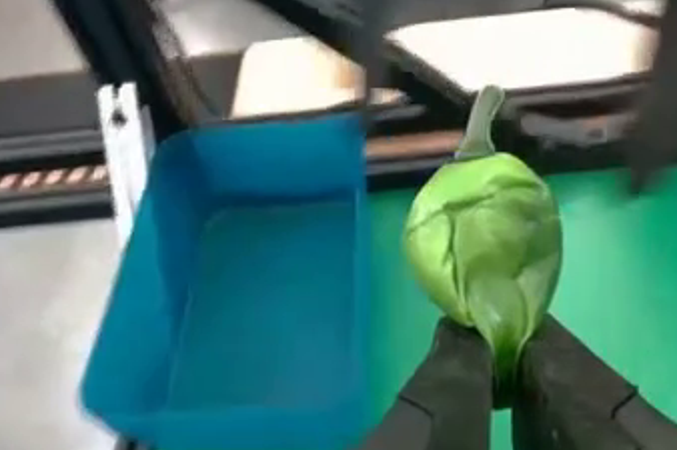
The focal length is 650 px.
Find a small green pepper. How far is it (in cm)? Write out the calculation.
Location: (479, 245)
Endpoints: (415, 275), (557, 207)
Apparent size = sqrt((557 - 415)**2 + (275 - 207)**2) = 157 px
Physical size ~ 2.5 cm
Distance = focal length * physical size / apparent size = 650 * 2.5 / 157 = 10.4 cm
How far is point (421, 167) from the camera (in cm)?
42.0
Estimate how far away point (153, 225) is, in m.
0.364
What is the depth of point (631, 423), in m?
0.069
